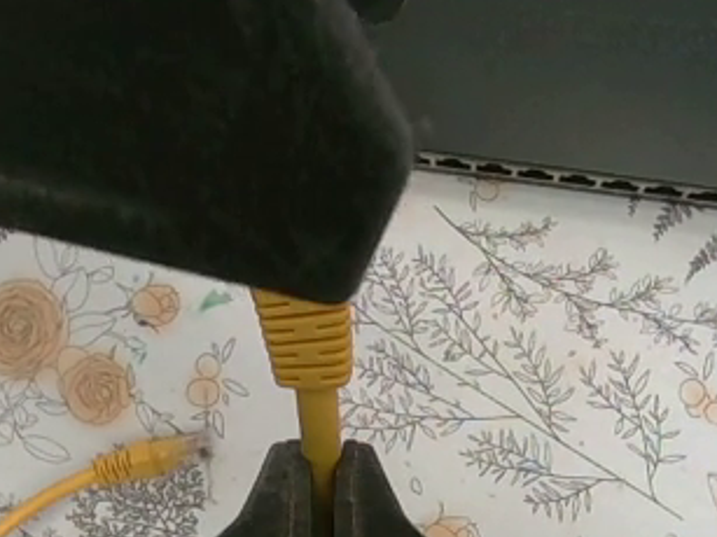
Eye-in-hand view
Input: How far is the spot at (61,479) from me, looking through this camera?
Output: Roughly 34.3 cm.
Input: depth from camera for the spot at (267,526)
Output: Roughly 10.3 cm.
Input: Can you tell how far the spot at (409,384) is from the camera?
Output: Roughly 33.1 cm.
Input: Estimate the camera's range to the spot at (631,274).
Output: Roughly 32.8 cm.
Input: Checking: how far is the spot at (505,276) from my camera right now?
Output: Roughly 33.4 cm.
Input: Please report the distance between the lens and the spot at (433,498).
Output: Roughly 32.2 cm.
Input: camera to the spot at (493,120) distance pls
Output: Roughly 32.0 cm.
